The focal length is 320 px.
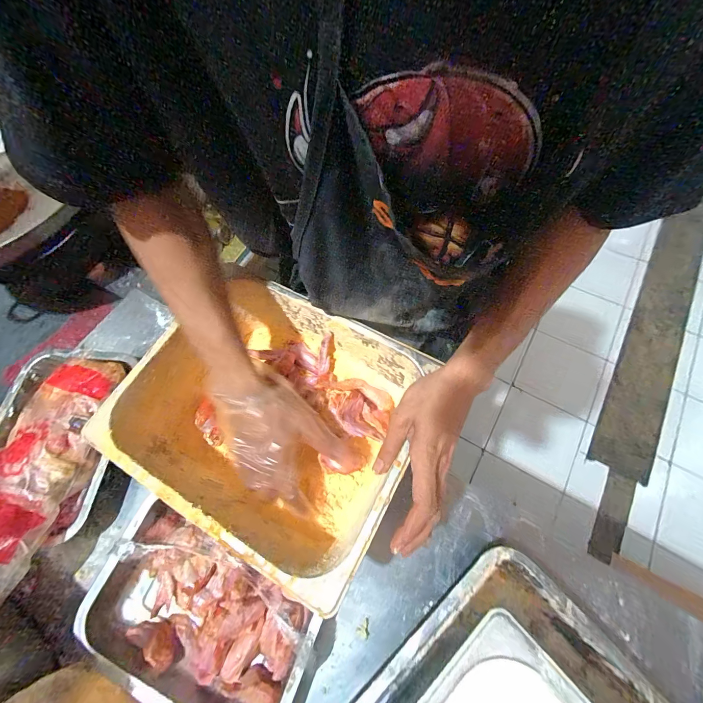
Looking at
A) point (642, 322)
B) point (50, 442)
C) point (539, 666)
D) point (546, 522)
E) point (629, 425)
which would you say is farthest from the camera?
point (642, 322)

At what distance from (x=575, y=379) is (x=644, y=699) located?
136.0cm

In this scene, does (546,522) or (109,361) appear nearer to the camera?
(109,361)

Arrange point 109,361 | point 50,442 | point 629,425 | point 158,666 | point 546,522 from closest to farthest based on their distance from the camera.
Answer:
point 158,666
point 50,442
point 109,361
point 546,522
point 629,425

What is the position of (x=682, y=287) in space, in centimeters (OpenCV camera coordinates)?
(153.5, -29.7, 150.0)

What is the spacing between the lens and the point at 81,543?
0.421 metres

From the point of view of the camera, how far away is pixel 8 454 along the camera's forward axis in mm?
417

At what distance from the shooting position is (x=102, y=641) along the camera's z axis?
37.0cm

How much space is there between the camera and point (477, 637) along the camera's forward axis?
0.867 feet

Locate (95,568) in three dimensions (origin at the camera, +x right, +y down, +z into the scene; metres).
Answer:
(-0.337, 0.284, 0.425)

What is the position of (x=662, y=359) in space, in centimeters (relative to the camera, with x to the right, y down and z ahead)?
(137.1, 3.7, 142.5)

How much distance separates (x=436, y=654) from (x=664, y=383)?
1.596m

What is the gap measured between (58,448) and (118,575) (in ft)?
0.579

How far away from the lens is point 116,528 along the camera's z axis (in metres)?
0.445

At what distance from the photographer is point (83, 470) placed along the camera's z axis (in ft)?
1.406

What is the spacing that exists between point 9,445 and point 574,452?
1615 mm

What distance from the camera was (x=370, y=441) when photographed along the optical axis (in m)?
0.458

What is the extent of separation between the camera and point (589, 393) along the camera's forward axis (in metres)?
1.380

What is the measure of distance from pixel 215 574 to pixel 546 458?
1.394 m

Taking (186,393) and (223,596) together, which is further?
(186,393)

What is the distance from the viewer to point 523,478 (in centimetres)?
136.2

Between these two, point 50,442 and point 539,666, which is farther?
point 50,442

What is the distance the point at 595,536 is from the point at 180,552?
141.9 centimetres
